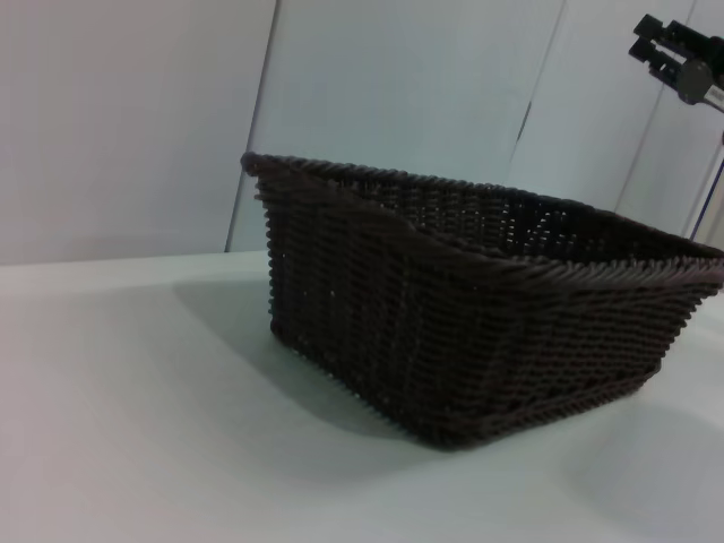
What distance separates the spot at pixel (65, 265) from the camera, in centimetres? 46.7 cm
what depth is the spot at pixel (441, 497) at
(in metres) 0.321 m
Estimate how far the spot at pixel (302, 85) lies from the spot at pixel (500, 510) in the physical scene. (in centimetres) 35.8 cm
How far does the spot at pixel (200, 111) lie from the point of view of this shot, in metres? 0.494 m
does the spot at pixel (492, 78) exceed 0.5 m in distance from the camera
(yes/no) Yes
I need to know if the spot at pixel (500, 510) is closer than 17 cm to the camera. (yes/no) No
